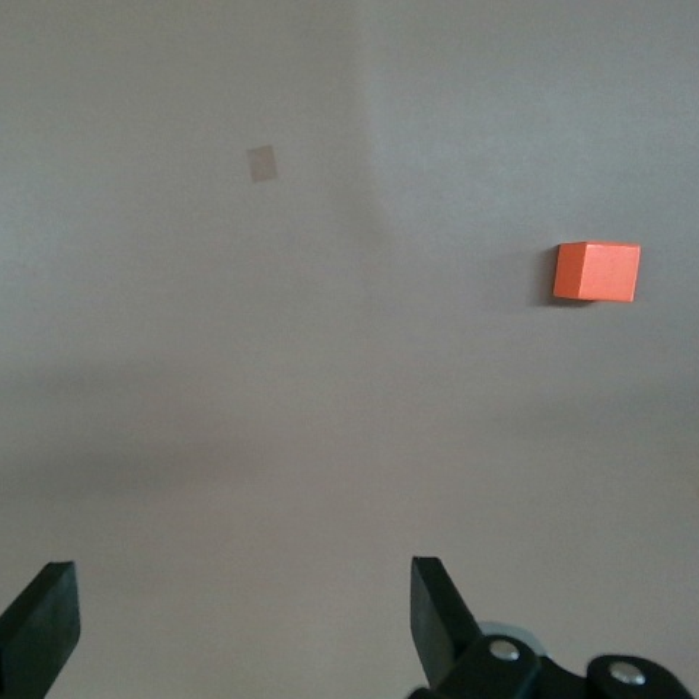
- Relative to the gripper, how far over to the left or right is the orange cube (cm)? Tell me briefly.
- Roughly 27.6 cm to the right.
- What forward distance along the approach axis separates the fingertips from the orange cube (cm)? Tell me briefly.
- 32.4 cm more.
- In the tool frame, what's the up/down move from the current aim to the orange cube (cm)? Answer in a sentence.
- I'd say 10.7 cm up.
